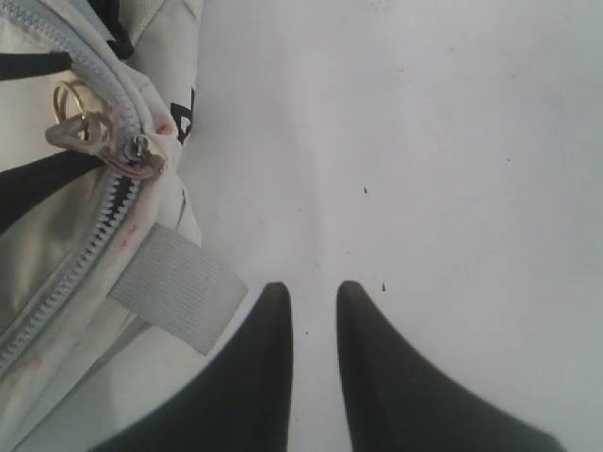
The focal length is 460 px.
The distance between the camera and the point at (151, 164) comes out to 0.200 metres.
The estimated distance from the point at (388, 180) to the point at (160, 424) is 0.211 metres.
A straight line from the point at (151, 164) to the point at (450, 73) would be 0.162 metres long.
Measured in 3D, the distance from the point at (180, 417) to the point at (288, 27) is 0.238 metres.
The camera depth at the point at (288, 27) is 0.264 metres.
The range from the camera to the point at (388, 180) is 0.259 metres.
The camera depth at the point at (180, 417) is 0.065 metres.
